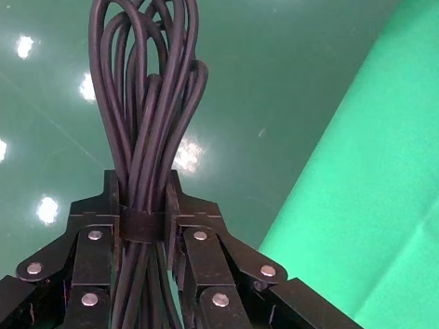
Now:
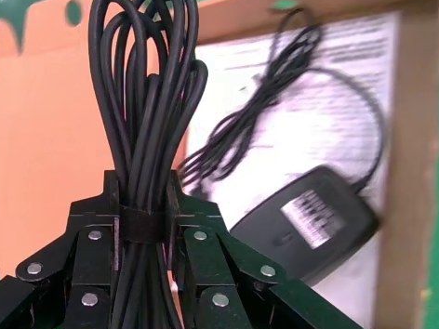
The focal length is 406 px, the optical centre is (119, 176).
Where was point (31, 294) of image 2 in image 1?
on the gripper
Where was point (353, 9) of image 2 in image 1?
out of view
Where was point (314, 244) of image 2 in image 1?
out of view
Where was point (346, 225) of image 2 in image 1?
out of view
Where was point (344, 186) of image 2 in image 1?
out of view
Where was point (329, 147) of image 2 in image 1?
out of view
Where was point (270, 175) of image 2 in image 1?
out of view
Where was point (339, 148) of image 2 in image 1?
out of view
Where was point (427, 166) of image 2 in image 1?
out of view
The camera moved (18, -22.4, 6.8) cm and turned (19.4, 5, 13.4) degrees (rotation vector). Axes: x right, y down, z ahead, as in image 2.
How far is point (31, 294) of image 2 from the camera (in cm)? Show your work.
Match in image 1: it moves with the camera, so can't triangulate
Depth: about 9.9 cm
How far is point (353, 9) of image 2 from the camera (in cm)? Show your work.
Match in image 1: out of view, so can't triangulate
Depth: about 24.6 cm
